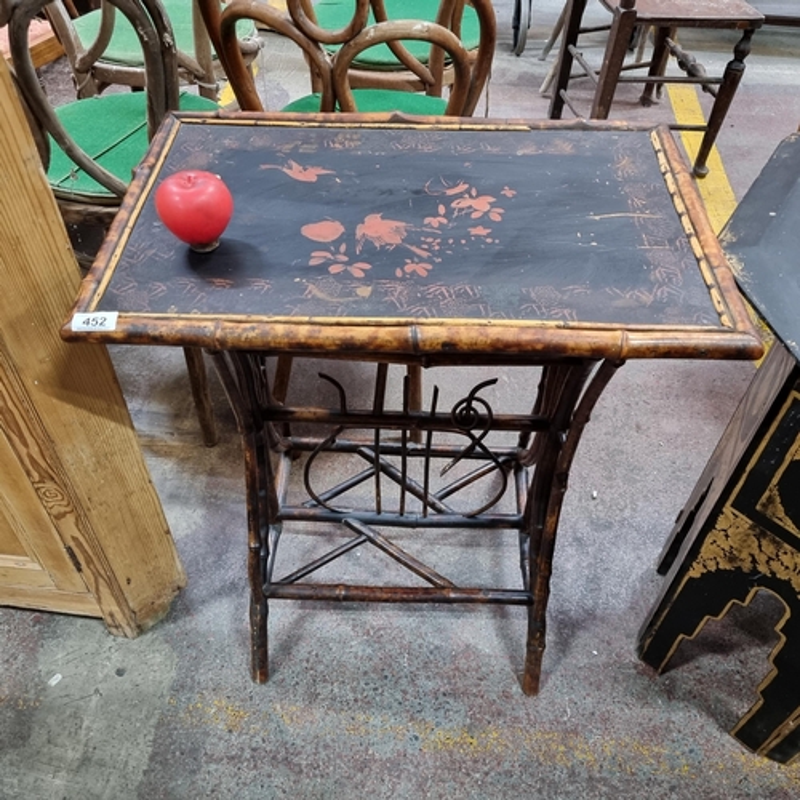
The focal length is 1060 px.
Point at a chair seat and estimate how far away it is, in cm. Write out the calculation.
Location: (106, 141)
Endpoints: (52, 186), (188, 93)
Size in the image = √((188 - 52)² + (186 - 93)²) = 165 px
Real size ≈ 22.7 cm
Distance from the camera = focal length · real size / size in the image = 1060 · 22.7 / 165 = 145.8 cm
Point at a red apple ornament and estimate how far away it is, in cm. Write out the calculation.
Location: (196, 207)
Endpoints: (173, 175), (218, 245)
Size in the image = √((218 - 173)² + (245 - 175)²) = 83 px
Real size ≈ 7.2 cm
Distance from the camera = focal length · real size / size in the image = 1060 · 7.2 / 83 = 92.0 cm
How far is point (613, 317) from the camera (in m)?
0.89
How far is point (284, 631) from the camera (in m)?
1.32
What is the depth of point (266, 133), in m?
1.10
